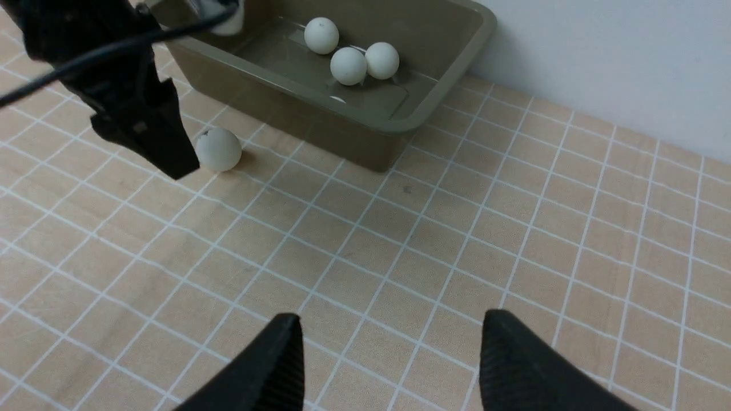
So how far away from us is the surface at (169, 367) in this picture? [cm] 38.3
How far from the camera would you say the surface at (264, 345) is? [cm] 9.8
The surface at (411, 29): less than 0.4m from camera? No
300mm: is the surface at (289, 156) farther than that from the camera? Yes
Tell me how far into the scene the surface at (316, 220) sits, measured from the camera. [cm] 47.8
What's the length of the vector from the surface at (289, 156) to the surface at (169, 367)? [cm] 23.2
